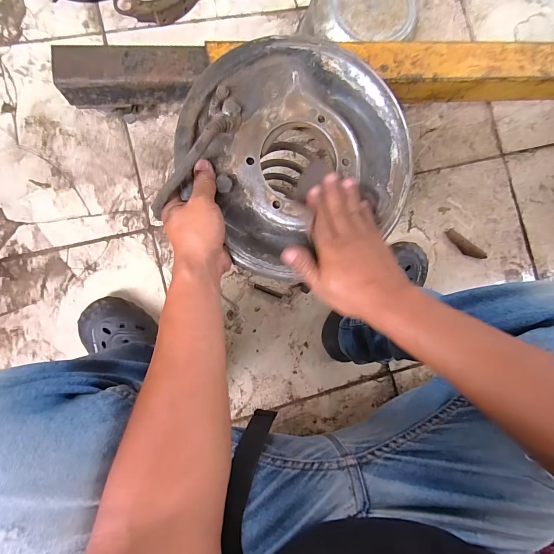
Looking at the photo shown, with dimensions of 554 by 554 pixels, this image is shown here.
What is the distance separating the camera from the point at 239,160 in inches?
14.93

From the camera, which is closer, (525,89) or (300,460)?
(300,460)

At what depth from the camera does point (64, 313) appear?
0.632 m

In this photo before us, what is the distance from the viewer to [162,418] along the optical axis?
0.251 meters

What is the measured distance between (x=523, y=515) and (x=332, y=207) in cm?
35.0

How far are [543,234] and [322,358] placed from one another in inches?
23.38

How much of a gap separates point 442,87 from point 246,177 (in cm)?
44.7

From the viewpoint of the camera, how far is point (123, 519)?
0.217 metres

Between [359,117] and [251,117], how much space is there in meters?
0.136

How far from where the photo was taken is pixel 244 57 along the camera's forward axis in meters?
0.369

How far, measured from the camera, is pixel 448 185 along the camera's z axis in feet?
2.477

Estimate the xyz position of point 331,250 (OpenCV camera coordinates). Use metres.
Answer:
(0.058, -0.028, 0.358)

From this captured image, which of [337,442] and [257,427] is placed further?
[337,442]

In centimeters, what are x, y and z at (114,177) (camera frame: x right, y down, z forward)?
(-31.6, -19.3, 65.4)

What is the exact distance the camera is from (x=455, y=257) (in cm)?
75.1

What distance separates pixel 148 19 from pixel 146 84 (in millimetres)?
258

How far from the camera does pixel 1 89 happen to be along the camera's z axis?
0.630m

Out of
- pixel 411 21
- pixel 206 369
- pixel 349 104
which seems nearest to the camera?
pixel 206 369

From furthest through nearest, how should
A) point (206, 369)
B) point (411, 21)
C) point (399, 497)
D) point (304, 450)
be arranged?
point (411, 21) > point (304, 450) > point (399, 497) > point (206, 369)

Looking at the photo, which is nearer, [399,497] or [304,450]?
[399,497]

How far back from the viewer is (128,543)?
20.9cm

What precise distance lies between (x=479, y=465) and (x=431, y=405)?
0.066 metres

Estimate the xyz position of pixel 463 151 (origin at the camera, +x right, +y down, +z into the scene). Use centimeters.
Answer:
(42.7, -28.6, 76.9)
